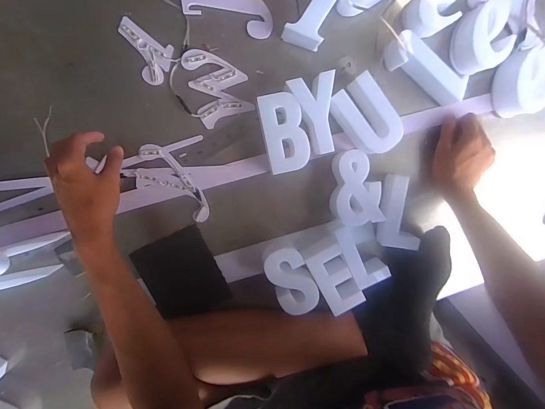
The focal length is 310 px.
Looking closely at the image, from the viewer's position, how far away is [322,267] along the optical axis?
48.2 cm

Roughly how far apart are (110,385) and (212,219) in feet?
0.86

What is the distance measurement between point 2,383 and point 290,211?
557mm

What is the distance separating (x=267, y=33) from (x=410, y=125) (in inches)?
10.88

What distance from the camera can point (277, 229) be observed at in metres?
0.51

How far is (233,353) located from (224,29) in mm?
474

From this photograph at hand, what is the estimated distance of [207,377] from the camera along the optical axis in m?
0.43

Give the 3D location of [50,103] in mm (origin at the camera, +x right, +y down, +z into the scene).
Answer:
(-315, -143, 446)

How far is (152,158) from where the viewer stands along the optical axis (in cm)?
46.3

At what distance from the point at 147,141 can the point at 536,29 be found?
2.024 feet

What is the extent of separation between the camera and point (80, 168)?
36.9 centimetres

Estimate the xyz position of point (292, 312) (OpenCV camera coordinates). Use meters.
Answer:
(0.031, 0.169, 0.490)

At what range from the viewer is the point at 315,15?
0.42 meters

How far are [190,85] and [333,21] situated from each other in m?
0.23

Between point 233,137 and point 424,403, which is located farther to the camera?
point 233,137

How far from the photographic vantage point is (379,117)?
1.486 ft

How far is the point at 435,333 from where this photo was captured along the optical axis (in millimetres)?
614

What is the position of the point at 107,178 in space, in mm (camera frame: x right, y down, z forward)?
(-200, -31, 379)

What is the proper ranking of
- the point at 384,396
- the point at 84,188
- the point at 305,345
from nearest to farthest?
1. the point at 84,188
2. the point at 384,396
3. the point at 305,345

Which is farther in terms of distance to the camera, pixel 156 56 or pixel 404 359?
pixel 404 359

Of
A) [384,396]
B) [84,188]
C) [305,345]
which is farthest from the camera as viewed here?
[305,345]

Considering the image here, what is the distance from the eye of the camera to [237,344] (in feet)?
1.55

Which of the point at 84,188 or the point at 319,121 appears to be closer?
the point at 84,188
